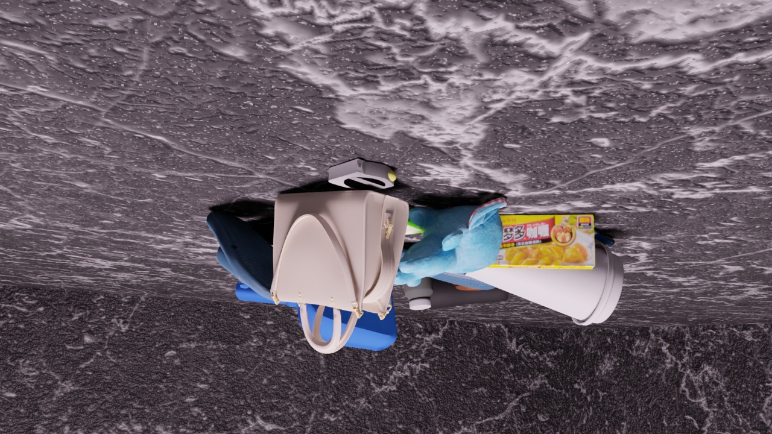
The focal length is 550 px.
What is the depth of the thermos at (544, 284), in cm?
87.3
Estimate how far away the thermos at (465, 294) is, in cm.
130.3
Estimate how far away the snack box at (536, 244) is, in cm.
79.5
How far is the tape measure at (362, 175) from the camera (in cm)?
63.3
